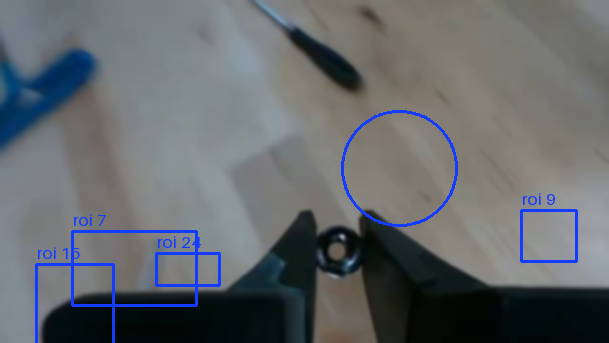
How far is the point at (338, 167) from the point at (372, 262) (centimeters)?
7.9 cm.
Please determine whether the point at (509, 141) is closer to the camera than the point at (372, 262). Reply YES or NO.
NO.
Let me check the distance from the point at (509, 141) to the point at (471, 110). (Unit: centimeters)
2.3 cm.
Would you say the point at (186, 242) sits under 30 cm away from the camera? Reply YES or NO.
YES.
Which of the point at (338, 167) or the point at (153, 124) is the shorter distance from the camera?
The point at (338, 167).
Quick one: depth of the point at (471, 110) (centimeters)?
15.4 cm.
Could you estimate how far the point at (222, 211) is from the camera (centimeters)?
16.1 cm.
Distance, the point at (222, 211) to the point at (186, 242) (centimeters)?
2.4 cm.
